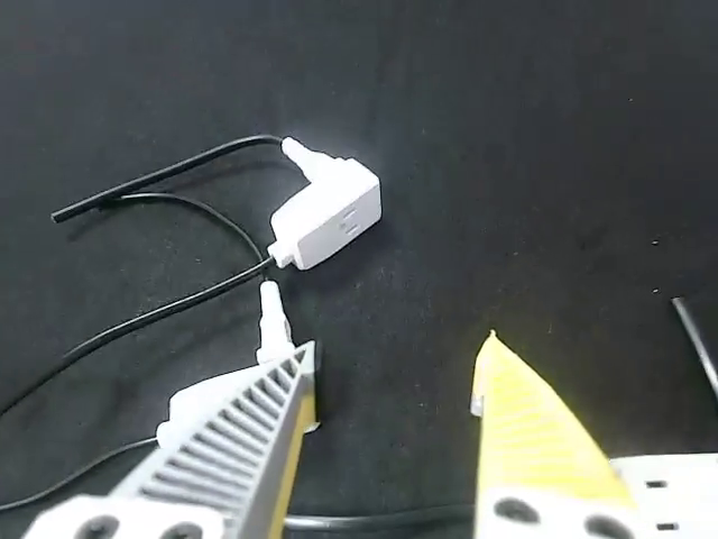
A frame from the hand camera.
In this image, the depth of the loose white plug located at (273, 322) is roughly 21 cm.
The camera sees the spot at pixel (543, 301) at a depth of 22 cm.
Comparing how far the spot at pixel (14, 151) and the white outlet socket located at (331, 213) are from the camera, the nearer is the white outlet socket located at (331, 213).
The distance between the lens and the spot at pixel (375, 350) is 22 cm.
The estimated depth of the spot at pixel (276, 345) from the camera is 20 cm.
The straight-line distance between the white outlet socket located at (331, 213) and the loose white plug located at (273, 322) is 5 cm.
